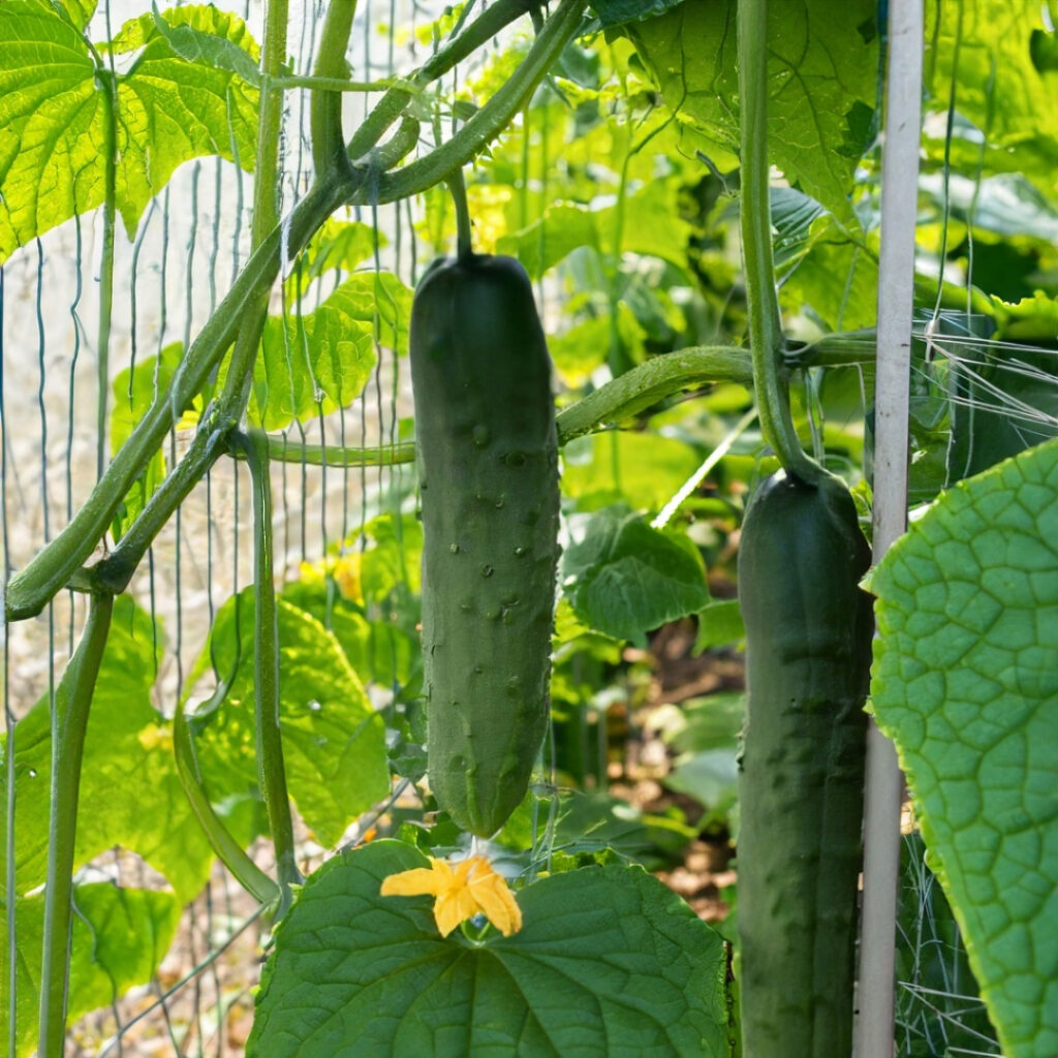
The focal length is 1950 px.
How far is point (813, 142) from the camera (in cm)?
69.8
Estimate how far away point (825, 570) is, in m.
0.575
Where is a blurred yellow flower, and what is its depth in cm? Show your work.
Location: (460, 893)
Endpoints: (390, 876), (521, 911)
Span in the image = √((521 − 390)² + (911 − 876)²) = 136 px
Physical span ≈ 4.0 cm
Depth = focal length × physical span ÷ span in the image = 1950 × 4.0 ÷ 136 = 57.4 cm
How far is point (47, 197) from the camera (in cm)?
69.1
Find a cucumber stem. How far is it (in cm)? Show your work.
Location: (270, 672)
Endpoints: (253, 431), (282, 913)
Span in the image = √((282 − 253)² + (913 − 431)²) = 483 px
Physical span ≈ 16.0 cm
Depth = focal length × physical span ÷ span in the image = 1950 × 16.0 ÷ 483 = 64.6 cm
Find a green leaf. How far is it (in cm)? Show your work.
Location: (305, 719)
Endpoints: (224, 603), (355, 817)
Span in the image = √((355 − 224)² + (817 − 603)²) = 251 px
Physical span ≈ 10.2 cm
Depth = focal length × physical span ÷ span in the image = 1950 × 10.2 ÷ 251 = 79.2 cm
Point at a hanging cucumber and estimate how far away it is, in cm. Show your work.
Location: (483, 530)
Endpoints: (478, 255), (487, 835)
Span in the image = √((487 − 478)² + (835 − 255)²) = 580 px
Physical span ≈ 17.3 cm
Depth = focal length × physical span ÷ span in the image = 1950 × 17.3 ÷ 580 = 58.2 cm
